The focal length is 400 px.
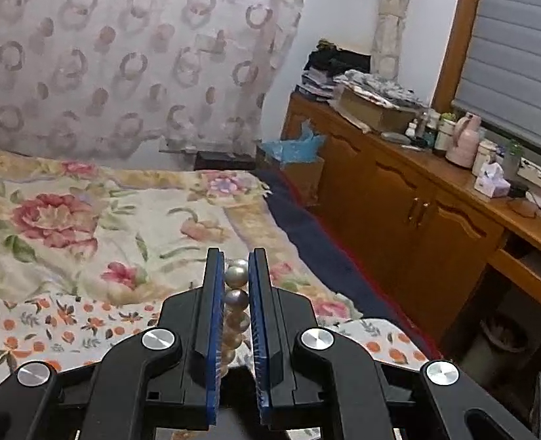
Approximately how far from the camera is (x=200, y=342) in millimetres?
86

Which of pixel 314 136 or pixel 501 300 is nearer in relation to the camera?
pixel 501 300

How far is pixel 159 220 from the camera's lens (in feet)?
3.976

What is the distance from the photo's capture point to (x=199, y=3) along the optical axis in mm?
1841

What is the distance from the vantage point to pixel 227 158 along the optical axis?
2228mm

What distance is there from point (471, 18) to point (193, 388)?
2.247 meters

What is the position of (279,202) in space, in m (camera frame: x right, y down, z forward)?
(0.032, -0.065, 1.493)

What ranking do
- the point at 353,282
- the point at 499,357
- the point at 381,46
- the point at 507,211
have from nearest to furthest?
1. the point at 353,282
2. the point at 507,211
3. the point at 499,357
4. the point at 381,46

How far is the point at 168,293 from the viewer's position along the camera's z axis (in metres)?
0.931

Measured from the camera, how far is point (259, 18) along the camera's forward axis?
6.542 feet

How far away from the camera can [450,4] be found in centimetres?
178.2

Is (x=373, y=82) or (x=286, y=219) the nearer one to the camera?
(x=286, y=219)

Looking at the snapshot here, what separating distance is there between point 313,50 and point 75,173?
1633 millimetres

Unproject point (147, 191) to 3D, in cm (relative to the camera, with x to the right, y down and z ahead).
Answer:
(-42.0, -9.4, 134.0)

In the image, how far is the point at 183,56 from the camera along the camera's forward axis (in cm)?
196.1

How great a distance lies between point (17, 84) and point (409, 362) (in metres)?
1.999

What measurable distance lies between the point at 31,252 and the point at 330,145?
5.214ft
